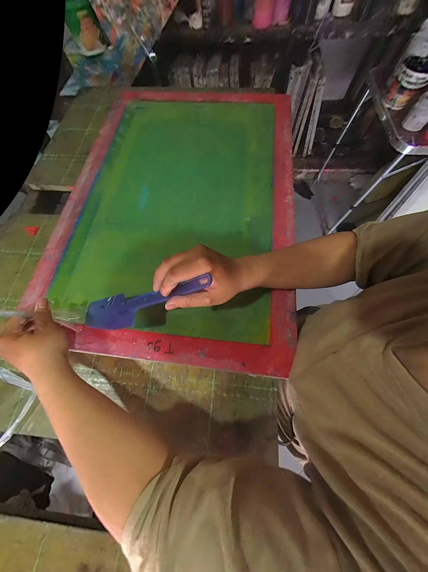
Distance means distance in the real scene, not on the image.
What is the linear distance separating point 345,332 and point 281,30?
83.11 inches

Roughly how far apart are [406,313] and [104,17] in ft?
5.405

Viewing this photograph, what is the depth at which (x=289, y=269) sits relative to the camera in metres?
0.269

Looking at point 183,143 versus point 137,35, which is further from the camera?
point 137,35

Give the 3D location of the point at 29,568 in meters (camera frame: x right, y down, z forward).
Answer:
(-0.235, 0.359, 0.247)

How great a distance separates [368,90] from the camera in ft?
3.595

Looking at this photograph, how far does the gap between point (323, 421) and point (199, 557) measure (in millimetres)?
136

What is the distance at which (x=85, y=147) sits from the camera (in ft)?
1.651

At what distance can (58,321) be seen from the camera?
301 mm

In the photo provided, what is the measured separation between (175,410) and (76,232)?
0.375m

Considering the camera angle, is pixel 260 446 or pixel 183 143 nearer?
pixel 260 446

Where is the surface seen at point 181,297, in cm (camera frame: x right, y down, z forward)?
(-3.9, 1.4, 23.4)

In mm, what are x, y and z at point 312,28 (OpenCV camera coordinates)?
(563, -1465, 1104)

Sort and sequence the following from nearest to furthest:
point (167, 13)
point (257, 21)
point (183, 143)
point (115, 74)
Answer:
point (183, 143) < point (167, 13) < point (115, 74) < point (257, 21)

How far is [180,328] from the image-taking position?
31.2 centimetres

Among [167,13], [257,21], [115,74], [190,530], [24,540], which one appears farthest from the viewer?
[257,21]

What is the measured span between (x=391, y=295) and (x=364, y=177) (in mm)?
2004

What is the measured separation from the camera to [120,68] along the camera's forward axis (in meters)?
1.078

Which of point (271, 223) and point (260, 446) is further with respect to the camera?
point (271, 223)

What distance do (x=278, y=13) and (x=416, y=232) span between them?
1.906 m

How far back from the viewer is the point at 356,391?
0.171m

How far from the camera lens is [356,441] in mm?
148

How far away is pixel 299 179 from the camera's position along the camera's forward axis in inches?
68.61
